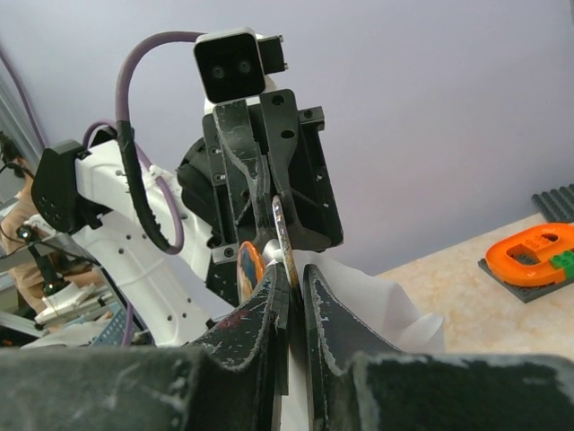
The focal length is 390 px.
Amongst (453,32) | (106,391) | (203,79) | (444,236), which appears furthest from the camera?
(444,236)

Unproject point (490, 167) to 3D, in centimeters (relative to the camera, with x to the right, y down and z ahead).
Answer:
(40.2, -9.5, 74.3)

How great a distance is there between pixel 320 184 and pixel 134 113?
2.020 ft

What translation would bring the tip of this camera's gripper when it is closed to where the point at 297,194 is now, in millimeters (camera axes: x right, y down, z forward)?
(2, -33, 60)

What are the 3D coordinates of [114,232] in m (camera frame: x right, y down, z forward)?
(-0.201, 0.020, 0.463)

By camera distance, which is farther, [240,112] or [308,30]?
[308,30]

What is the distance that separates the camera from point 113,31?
2.277 feet

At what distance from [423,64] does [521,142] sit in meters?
0.25

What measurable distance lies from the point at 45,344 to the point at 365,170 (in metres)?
0.76

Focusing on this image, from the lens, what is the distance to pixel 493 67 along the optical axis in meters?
0.69

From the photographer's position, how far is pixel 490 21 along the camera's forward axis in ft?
2.18

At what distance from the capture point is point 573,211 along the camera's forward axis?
0.64 metres

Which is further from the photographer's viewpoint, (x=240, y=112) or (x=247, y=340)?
(x=240, y=112)

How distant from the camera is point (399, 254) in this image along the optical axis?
31.84 inches

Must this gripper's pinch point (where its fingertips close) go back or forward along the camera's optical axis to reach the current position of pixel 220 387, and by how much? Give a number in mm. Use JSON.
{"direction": "back", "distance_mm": 108}

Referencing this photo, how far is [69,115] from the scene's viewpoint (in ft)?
2.45

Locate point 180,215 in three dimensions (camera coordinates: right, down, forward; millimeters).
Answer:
(-100, 0, 375)

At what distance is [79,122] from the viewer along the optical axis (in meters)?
0.75

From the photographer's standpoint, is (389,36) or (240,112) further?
(389,36)

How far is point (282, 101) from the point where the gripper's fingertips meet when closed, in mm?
130

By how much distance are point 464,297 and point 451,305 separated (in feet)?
0.08

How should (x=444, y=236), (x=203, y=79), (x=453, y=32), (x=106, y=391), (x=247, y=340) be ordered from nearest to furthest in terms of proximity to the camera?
(x=106, y=391), (x=247, y=340), (x=203, y=79), (x=453, y=32), (x=444, y=236)

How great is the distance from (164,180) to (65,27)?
49.2 cm

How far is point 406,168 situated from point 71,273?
1283 mm

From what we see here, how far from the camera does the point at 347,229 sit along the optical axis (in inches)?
31.44

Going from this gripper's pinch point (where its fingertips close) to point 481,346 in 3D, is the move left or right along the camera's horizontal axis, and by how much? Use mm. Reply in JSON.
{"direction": "right", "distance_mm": 248}

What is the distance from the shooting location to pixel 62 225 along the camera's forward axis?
0.45m
